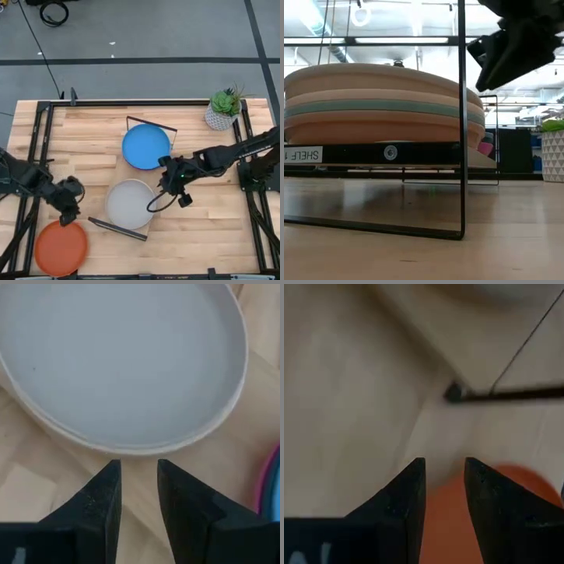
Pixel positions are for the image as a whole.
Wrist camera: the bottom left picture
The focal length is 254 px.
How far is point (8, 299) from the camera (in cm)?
17.1
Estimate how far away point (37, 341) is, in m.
0.180
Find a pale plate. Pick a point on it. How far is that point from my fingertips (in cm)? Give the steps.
Where the fingertips would meet: at (144, 468), depth ≈ 10.9 cm
Pale plate: at (120, 362), depth ≈ 19.7 cm
Ahead = object depth − fingertip depth = 19.7 − 10.9 = 8.8 cm
Right of the fingertips ≈ -1.0 cm
Down from the fingertips ≈ -6.8 cm
Straight-line distance = √(ahead² + right² + down²) = √(8.8² + (-1.0)² + (-6.8)²) = 11.2 cm
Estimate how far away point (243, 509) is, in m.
0.064
